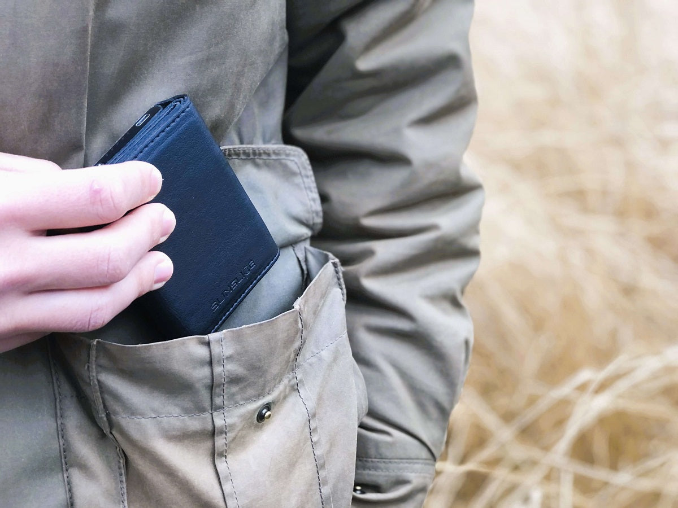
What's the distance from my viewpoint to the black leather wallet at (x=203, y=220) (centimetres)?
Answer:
37.5 centimeters
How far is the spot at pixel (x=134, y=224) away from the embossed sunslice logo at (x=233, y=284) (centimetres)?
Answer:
6.6 centimeters
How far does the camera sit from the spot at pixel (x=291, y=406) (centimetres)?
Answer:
39.7 centimeters
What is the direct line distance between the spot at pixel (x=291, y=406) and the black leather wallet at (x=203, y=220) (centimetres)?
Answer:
8.6 centimeters
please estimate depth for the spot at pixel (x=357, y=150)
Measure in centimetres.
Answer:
46.8 centimeters
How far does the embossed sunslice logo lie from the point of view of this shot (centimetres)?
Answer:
38.9 centimeters
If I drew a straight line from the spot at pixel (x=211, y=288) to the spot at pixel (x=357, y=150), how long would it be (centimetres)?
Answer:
12.4 centimeters
